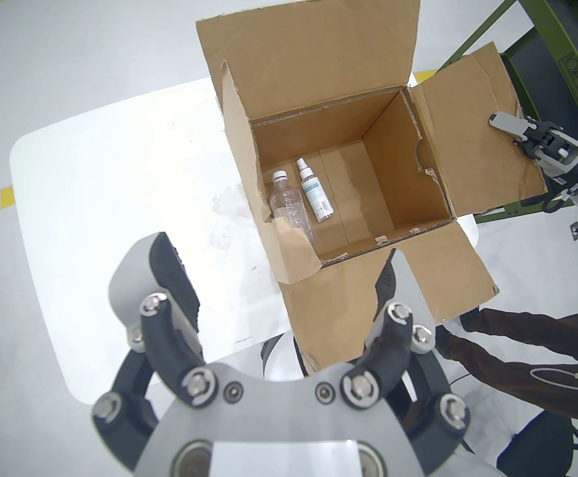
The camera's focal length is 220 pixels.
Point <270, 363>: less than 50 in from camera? yes
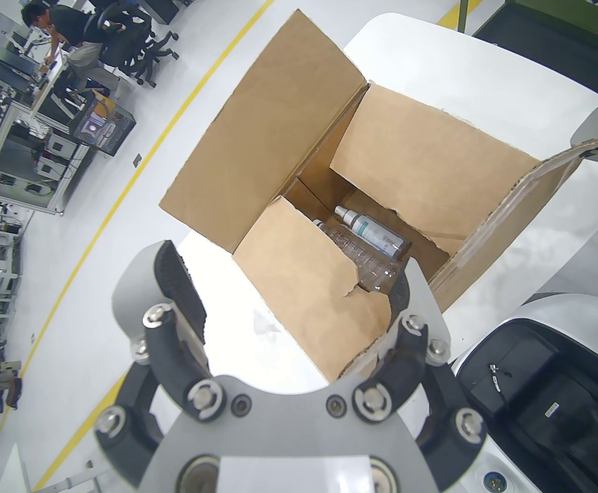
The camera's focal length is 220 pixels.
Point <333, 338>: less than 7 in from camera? no
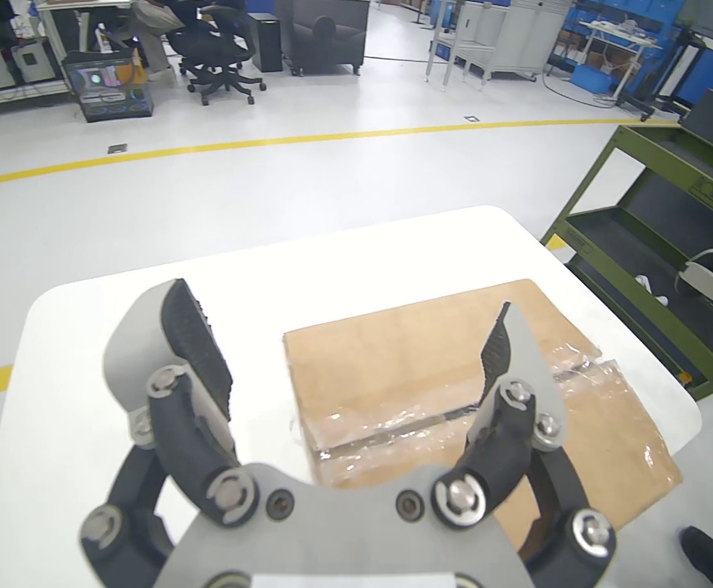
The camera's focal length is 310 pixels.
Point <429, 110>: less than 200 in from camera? yes
